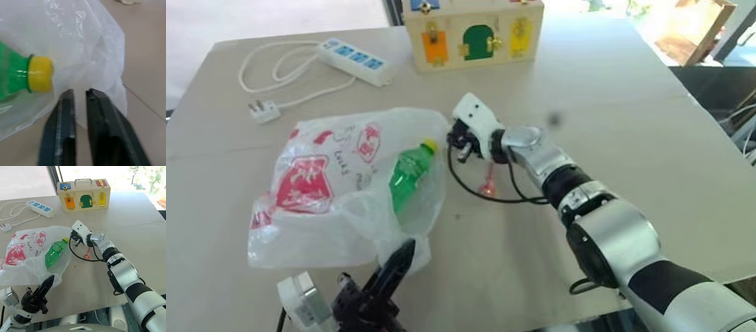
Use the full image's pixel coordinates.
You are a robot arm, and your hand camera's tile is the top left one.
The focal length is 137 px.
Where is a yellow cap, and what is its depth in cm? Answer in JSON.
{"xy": [39, 74], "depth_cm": 10.0}
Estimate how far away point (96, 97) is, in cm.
7.8
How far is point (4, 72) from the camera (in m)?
0.097
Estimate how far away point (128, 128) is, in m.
0.065
